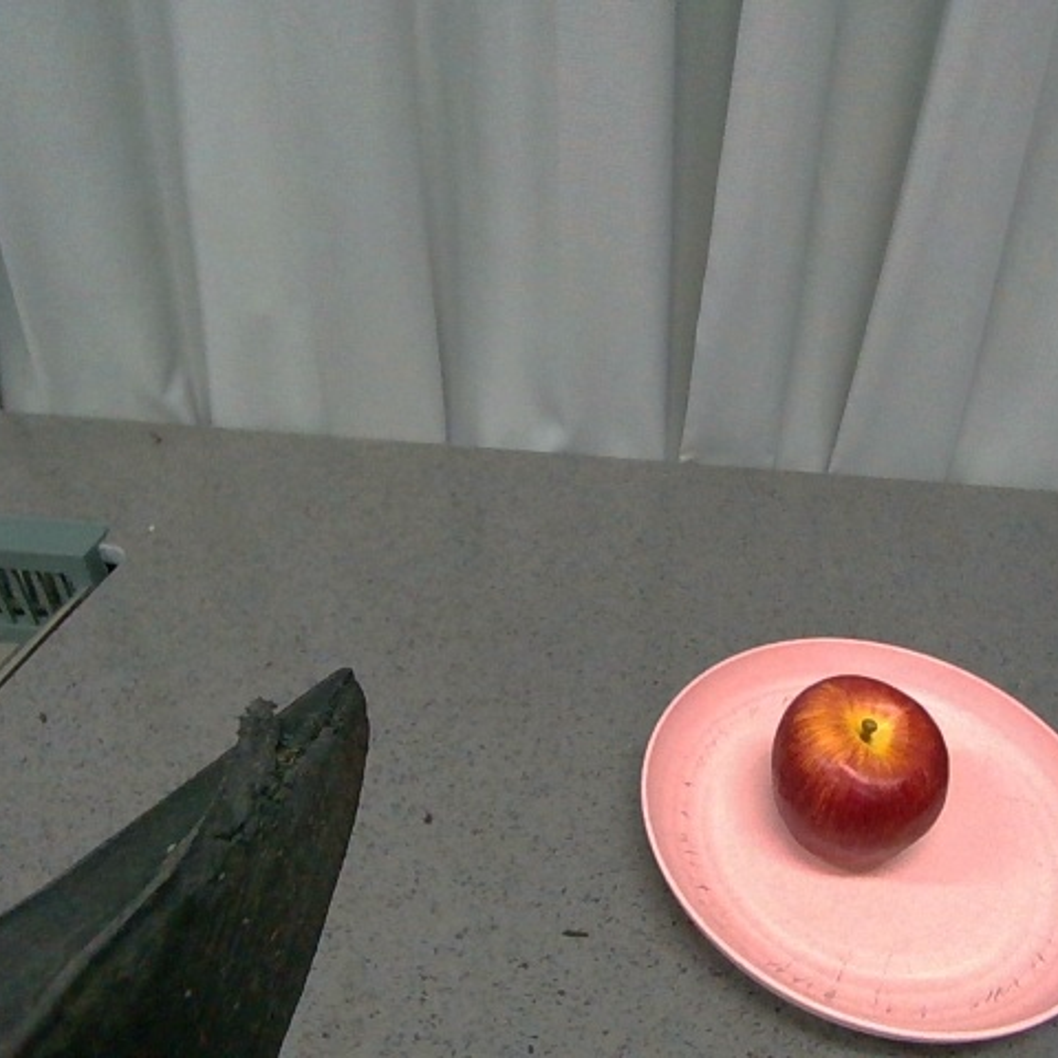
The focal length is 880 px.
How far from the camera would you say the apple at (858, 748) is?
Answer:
roughly 38.5 cm
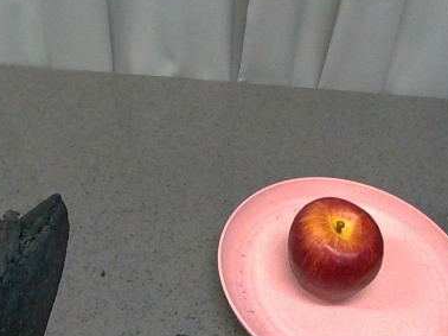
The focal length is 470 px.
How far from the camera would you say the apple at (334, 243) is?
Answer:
roughly 38.1 cm
